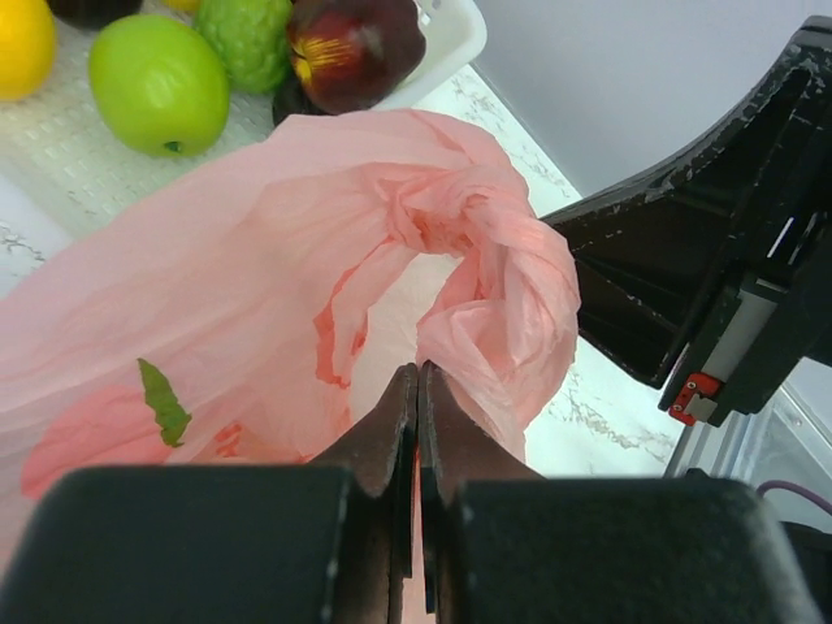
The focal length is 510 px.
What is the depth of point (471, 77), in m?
0.53
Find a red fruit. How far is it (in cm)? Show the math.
Location: (356, 48)
Endpoints: (291, 57), (421, 57)
Size in the image = 421 - 291 = 130 px
True size ≈ 8.4 cm
Distance = focal length · true size / size in the image = 510 · 8.4 / 130 = 33.0 cm
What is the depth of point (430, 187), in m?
0.17
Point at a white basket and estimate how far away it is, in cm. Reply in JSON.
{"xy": [59, 142], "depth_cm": 32.5}
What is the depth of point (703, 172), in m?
0.13
